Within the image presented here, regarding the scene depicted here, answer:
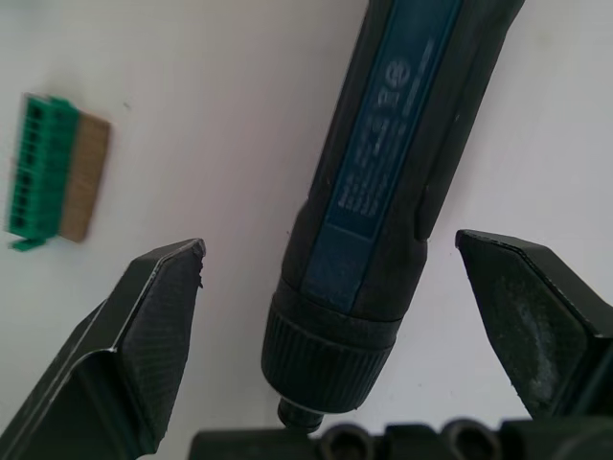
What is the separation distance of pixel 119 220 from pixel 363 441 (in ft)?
0.356

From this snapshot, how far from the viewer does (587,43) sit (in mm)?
101

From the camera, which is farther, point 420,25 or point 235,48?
point 235,48

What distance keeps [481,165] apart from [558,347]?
0.059 meters

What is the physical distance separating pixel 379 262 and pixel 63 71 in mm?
119

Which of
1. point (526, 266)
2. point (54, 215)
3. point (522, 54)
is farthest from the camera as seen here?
point (54, 215)

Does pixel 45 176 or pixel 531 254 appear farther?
pixel 45 176

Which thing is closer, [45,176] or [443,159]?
[443,159]

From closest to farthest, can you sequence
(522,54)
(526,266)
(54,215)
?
(526,266)
(522,54)
(54,215)

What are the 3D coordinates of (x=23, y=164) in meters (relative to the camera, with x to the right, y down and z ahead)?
(-0.088, -0.020, 0.113)

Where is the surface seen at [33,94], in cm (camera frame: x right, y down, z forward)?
(-9.2, -4.5, 12.3)

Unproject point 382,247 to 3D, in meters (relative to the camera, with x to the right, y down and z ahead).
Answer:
(0.018, 0.004, 0.091)

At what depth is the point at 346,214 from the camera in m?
0.089

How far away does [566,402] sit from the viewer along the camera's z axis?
0.065 meters

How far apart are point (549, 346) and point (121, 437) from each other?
7.8 cm

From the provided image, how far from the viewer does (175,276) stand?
85 mm

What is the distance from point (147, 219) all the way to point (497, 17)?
0.116 m

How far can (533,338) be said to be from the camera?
73mm

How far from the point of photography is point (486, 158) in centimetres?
10.9

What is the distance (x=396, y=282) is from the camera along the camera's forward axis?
93 mm

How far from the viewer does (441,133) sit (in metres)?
0.087

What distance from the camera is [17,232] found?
120mm
